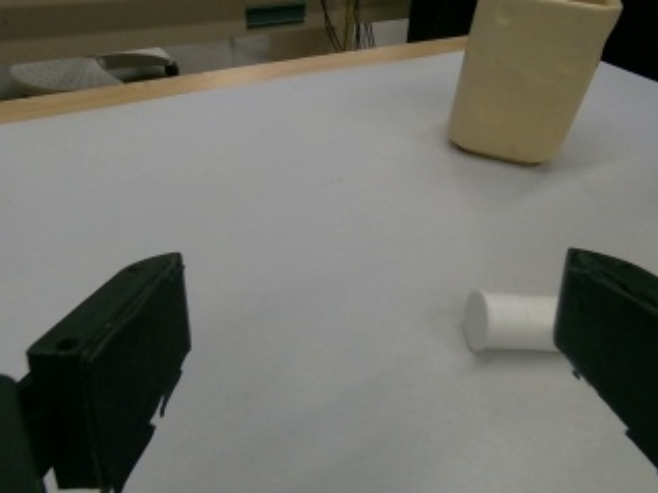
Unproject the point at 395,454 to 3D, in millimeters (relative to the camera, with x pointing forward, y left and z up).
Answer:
(165, -25, -77)

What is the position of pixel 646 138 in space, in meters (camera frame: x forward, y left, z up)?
(0.378, -0.270, 0.092)

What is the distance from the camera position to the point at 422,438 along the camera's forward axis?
6.69 inches

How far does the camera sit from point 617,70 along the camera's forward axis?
0.51 metres

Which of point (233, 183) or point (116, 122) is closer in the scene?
point (233, 183)

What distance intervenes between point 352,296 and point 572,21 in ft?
0.68

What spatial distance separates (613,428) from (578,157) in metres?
0.23

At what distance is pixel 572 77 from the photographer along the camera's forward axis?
27.9 cm

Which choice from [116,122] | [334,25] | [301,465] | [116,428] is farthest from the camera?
[334,25]

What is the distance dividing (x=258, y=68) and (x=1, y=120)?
248mm

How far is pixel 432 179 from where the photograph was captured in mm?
308

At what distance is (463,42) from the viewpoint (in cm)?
59.3

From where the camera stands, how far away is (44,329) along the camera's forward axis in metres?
0.20

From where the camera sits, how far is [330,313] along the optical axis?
21.4cm

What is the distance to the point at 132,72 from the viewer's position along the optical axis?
187.5 centimetres

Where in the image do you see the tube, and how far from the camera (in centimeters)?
(510, 321), 18.8 centimeters

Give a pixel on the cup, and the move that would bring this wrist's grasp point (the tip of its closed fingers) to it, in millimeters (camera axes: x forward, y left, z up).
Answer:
[531, 77], offset (172, -121, 116)

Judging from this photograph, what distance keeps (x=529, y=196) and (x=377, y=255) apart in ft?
0.42

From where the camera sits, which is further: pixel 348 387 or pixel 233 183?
pixel 233 183
